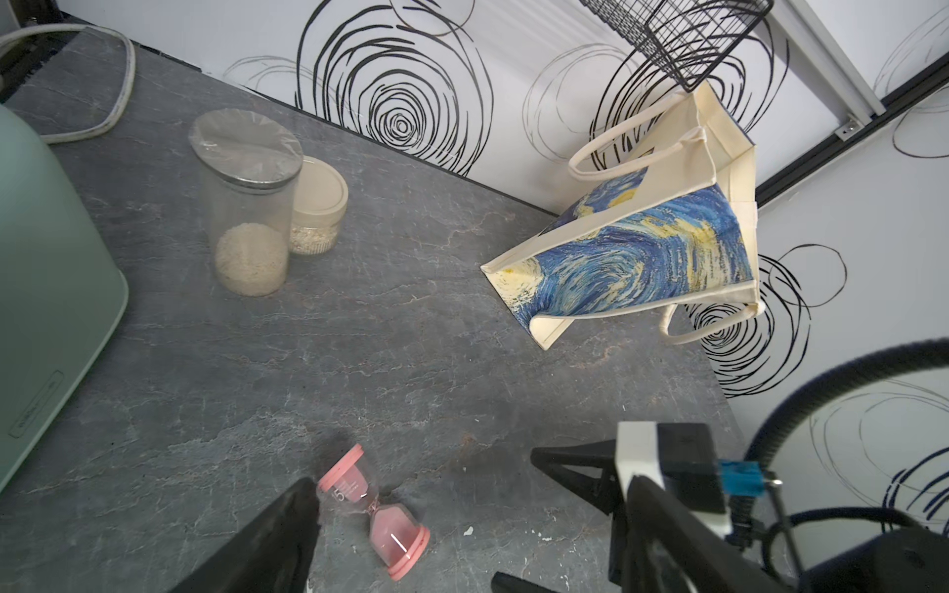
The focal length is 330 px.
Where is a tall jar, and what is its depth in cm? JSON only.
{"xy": [248, 151], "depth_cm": 23.8}
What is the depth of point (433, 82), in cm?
53.1
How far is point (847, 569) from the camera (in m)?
0.155
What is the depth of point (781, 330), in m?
0.687
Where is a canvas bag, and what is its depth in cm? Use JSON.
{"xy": [654, 241], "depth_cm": 38.7}
